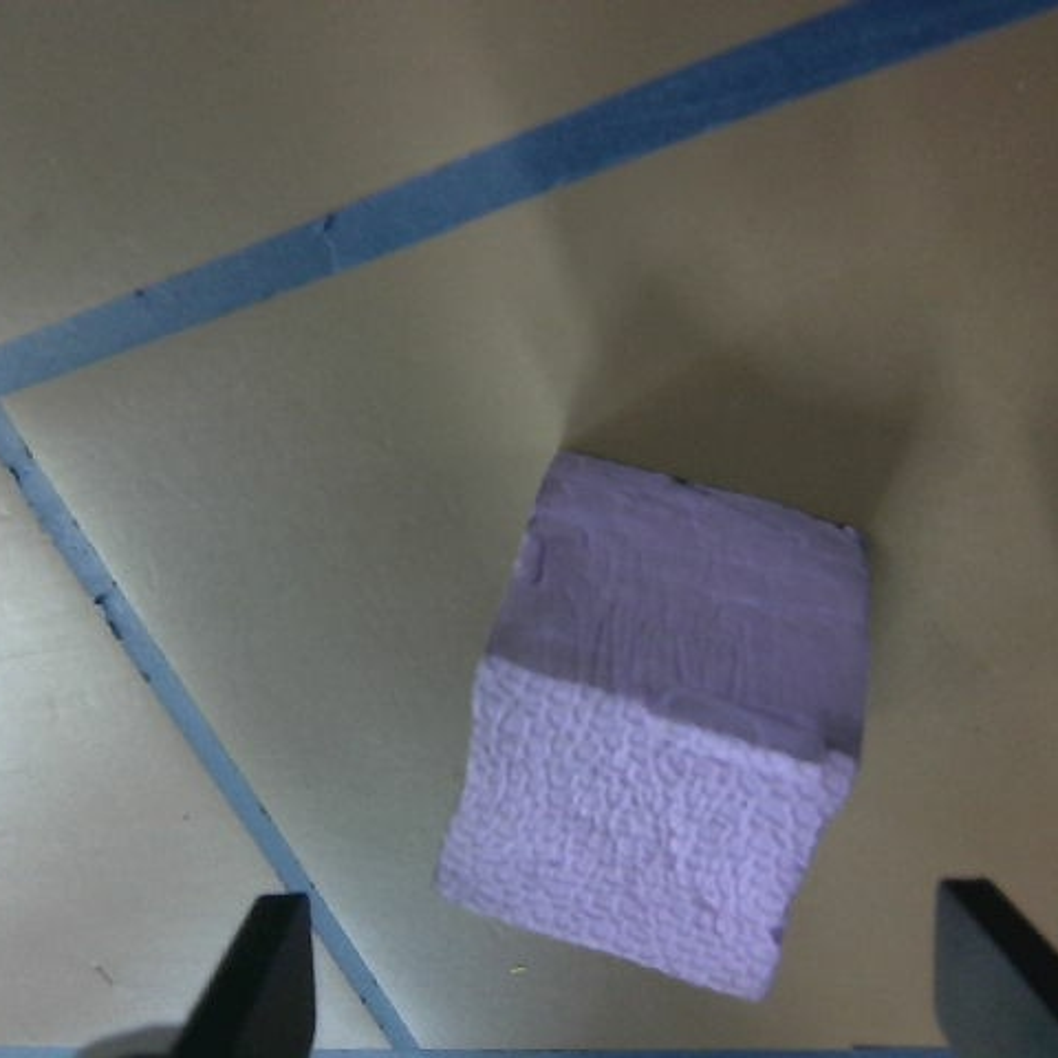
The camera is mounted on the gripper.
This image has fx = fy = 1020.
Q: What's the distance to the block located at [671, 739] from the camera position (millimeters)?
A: Around 138 mm.
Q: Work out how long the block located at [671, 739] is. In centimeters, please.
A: Roughly 8.1 cm at its longest.
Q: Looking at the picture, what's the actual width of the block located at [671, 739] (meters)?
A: 0.052 m or so.
